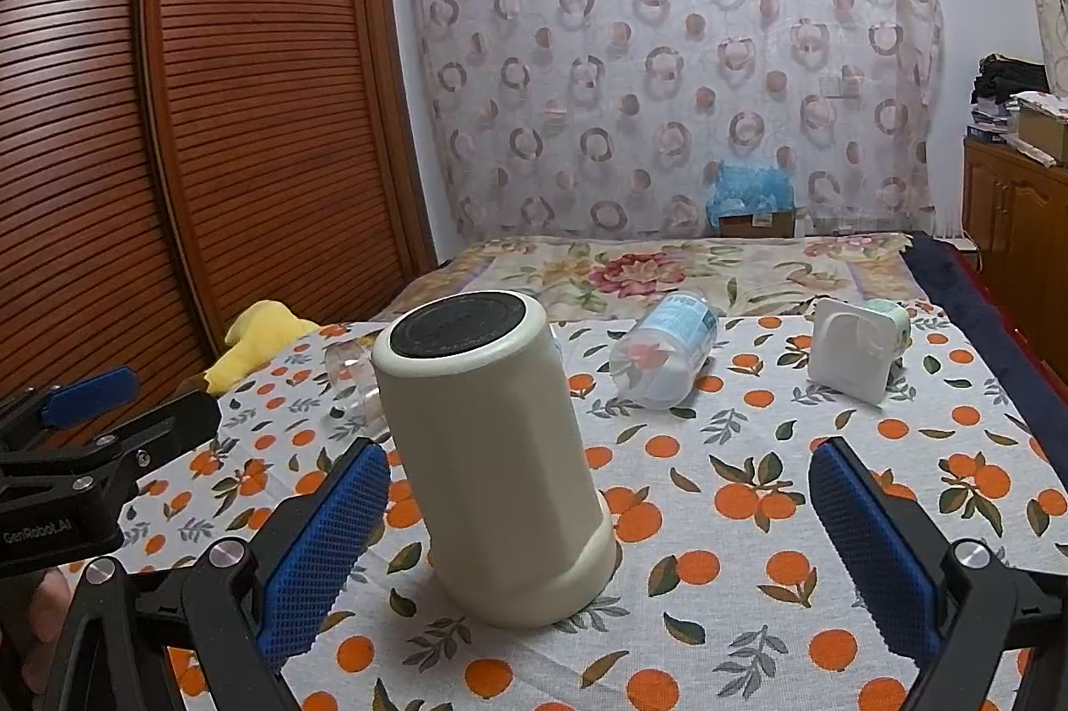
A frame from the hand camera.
which direction does the orange-print cloth @ (730, 681) have to move sideways to be centered in the pic? Answer: left
The orange-print cloth @ (730, 681) is where the plastic bottle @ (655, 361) needs to go. Does it have to move closer to the camera or farther from the camera? Answer: closer
To bring the orange-print cloth @ (730, 681) to the cream tumbler, should the robot move it toward the left or the right side of the image? Answer: left
From the camera's view, does the cream tumbler sit to the right or to the left of the plastic bottle? Answer: left
Taking the orange-print cloth @ (730, 681) as the starting point, is the cream tumbler up or down in the frame? Answer: up
To place the orange-print cloth @ (730, 681) at the plastic bottle, would a person move it down or up in the picture? Answer: up
